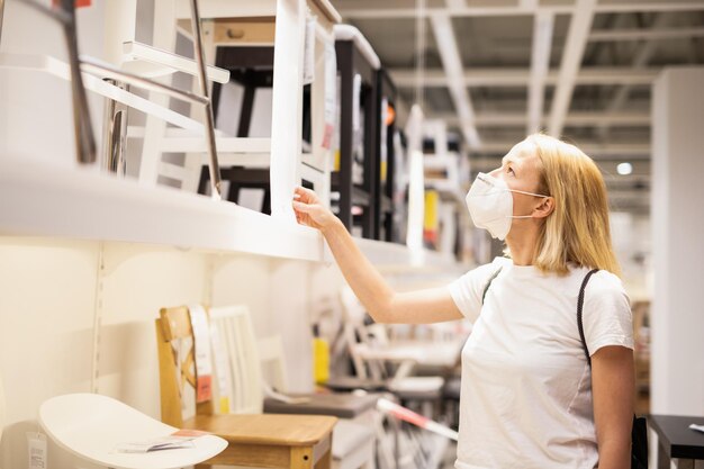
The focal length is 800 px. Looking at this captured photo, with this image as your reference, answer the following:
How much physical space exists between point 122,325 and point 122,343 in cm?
6

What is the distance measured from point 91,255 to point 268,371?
6.75 feet

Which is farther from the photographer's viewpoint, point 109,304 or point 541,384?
point 109,304

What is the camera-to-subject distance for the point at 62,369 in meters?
2.40

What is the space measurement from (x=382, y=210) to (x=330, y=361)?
6.83ft

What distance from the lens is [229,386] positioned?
3270 mm

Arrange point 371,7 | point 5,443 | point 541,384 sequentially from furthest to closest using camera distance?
1. point 371,7
2. point 5,443
3. point 541,384

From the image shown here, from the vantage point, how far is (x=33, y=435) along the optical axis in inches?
86.7

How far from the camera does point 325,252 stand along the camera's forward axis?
226 centimetres

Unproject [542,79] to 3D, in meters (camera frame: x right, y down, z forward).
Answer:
(1.48, -1.20, 6.19)

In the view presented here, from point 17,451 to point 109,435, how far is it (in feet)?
1.00

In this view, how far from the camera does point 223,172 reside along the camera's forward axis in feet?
9.76

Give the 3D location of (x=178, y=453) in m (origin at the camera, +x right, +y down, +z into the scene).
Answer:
(-0.44, 0.56, 2.03)

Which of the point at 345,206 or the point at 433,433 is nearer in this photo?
the point at 345,206

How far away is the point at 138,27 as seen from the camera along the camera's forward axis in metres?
2.52

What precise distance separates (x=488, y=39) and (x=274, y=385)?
4147 mm

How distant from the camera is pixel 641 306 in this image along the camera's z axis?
7.59 m

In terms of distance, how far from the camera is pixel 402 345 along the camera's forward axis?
627cm

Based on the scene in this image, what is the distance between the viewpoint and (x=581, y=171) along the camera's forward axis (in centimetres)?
195

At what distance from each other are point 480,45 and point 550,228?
215 inches

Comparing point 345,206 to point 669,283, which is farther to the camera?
point 669,283

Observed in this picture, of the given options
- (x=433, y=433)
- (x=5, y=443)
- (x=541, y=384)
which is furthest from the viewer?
(x=433, y=433)

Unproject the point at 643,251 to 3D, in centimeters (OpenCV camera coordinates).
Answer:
(696, 40, 1908)
